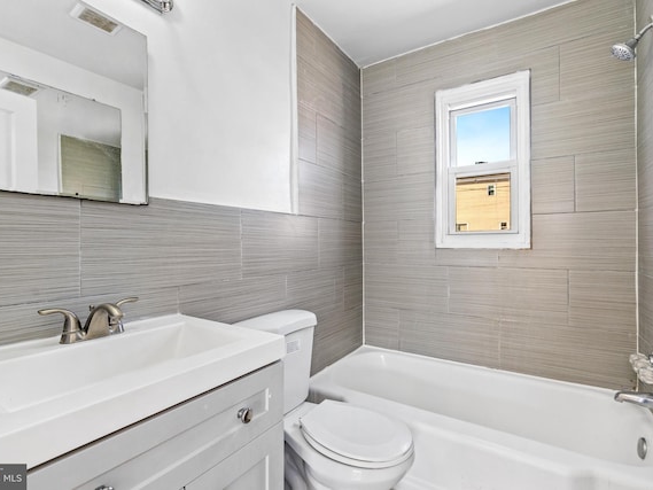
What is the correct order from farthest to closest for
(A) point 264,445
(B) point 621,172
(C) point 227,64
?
(B) point 621,172, (C) point 227,64, (A) point 264,445

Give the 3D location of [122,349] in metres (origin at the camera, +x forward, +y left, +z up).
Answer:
(1.08, 0.65, -0.33)

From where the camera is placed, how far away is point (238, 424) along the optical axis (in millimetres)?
940

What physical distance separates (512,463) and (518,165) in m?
1.65

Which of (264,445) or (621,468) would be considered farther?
(621,468)

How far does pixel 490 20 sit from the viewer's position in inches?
86.4

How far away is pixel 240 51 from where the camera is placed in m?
1.69

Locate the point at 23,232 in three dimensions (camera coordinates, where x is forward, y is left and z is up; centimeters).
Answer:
(96, 87, 4)

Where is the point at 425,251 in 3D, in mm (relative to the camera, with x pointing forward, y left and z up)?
(2464, -694, -49)

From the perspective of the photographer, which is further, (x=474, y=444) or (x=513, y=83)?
(x=513, y=83)

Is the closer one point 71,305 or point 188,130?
point 71,305

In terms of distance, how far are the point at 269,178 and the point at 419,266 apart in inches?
50.1

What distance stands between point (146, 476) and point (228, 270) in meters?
0.95

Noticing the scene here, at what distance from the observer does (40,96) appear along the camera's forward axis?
3.30 ft

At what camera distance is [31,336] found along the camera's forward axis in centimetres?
97

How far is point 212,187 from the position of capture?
1.52 meters

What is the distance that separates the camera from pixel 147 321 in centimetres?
125

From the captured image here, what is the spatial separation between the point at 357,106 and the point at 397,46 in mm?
472

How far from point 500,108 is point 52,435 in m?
2.66

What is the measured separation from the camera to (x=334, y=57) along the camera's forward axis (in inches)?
94.7

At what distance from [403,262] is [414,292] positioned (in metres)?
0.23

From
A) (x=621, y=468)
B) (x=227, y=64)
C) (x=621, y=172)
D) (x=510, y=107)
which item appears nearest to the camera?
(x=621, y=468)

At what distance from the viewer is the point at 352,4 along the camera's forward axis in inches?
79.6
